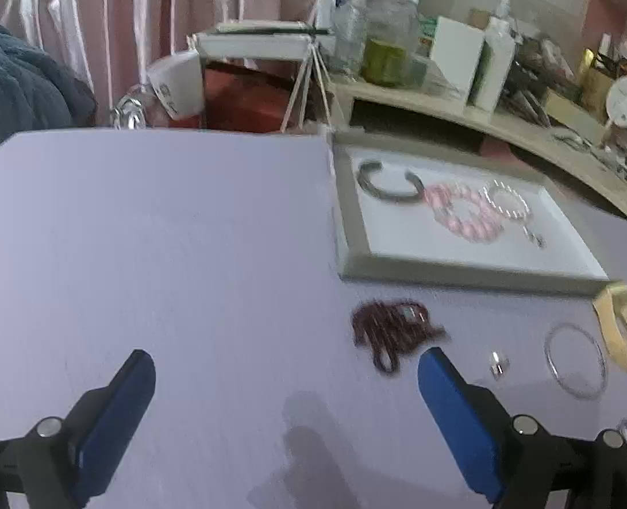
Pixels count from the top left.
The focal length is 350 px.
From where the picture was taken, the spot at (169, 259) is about 231 mm away.
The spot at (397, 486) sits 141 mm from the camera.
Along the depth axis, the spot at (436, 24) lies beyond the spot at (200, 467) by 488 mm.
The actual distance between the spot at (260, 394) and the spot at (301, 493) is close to 56 mm.
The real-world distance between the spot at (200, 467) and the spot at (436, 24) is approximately 845 mm.
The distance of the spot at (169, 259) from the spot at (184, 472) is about 145 mm.
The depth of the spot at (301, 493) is 135 mm.
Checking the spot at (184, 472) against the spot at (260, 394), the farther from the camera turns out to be the spot at (260, 394).
